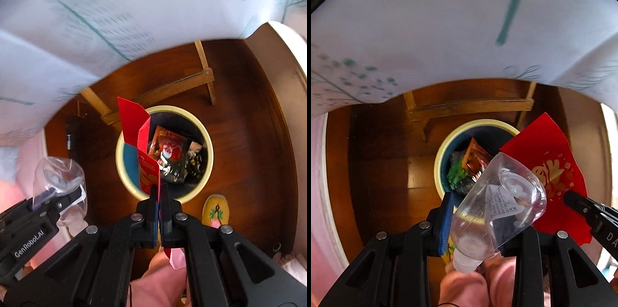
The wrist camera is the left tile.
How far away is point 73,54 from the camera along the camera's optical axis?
0.088m

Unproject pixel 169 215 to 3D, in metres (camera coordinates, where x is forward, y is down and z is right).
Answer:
(0.081, 0.037, 0.009)

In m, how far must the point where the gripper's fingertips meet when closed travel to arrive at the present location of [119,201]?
0.670

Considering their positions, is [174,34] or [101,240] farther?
[174,34]

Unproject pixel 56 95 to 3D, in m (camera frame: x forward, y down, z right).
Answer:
(0.133, -0.066, -0.112)

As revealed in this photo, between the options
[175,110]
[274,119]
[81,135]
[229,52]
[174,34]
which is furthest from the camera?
[81,135]

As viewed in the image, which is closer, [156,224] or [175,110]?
[156,224]

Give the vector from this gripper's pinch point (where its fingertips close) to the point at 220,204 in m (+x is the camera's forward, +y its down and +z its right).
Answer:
(0.383, 0.174, 0.261)

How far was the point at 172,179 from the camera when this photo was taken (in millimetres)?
476

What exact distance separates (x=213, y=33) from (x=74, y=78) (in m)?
0.150

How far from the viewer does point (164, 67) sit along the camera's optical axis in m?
0.649

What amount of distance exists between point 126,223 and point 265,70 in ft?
2.270

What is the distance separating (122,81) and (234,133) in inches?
24.48

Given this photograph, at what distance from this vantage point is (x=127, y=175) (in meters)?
0.385

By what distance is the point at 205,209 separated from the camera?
0.542 meters

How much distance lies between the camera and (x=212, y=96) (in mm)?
529

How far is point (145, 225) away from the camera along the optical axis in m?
0.078

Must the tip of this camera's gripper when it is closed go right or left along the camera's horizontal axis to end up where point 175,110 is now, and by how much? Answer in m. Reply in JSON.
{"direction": "right", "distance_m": 0.052}

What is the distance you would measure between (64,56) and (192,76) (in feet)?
1.470

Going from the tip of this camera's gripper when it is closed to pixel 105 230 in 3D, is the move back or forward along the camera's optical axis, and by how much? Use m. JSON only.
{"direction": "back", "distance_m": 0.059}

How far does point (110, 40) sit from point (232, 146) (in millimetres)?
584

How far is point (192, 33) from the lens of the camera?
0.100 meters

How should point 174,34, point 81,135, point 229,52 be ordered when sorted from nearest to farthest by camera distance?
point 174,34, point 229,52, point 81,135

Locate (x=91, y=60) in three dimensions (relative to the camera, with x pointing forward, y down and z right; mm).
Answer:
(106, -84, -58)

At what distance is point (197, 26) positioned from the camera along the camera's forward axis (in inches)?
3.59

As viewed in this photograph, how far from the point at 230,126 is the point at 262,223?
1.580 ft
